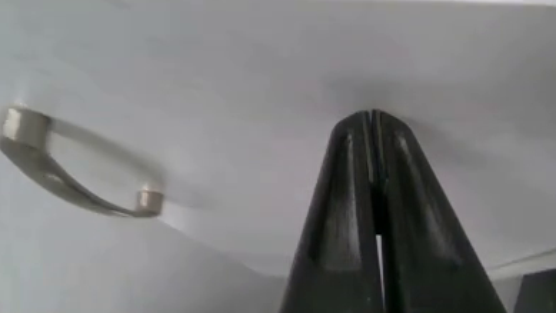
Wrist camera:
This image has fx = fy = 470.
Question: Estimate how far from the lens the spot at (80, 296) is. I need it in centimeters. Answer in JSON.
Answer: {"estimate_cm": 90.2}

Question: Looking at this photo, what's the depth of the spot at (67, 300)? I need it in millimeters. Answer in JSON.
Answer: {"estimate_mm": 902}

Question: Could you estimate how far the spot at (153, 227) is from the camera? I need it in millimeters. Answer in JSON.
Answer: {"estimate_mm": 909}

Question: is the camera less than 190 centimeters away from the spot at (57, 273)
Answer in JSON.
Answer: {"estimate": true}

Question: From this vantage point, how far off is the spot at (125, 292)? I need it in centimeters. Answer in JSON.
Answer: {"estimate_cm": 89.3}

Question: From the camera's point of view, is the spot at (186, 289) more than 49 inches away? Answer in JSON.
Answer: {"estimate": false}

